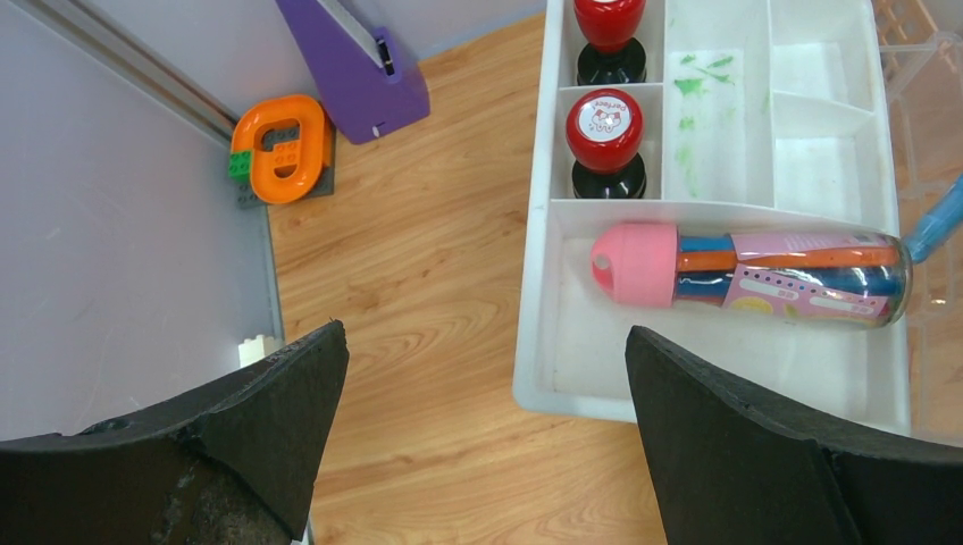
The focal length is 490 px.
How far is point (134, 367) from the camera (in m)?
0.415
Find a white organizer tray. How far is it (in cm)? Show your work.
Location: (767, 153)
Endpoints: (531, 201), (897, 217)
Size in pixels = √((897 − 531)² + (217 − 201)²) = 366 px
True size ≈ 17.5 cm
Distance from the camera = focal length × true size / size in pixels = 490 × 17.5 / 366 = 23.4 cm
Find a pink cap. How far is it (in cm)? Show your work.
Location: (636, 249)
Endpoints: (592, 265), (675, 265)
Size in pixels = 675 − 592 = 83 px
True size ≈ 4.1 cm
Distance from the camera = focal length × true size / size in pixels = 490 × 4.1 / 83 = 24.2 cm
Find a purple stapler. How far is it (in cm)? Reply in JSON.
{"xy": [369, 80], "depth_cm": 51.1}
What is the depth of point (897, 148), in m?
0.446
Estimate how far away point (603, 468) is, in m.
0.440
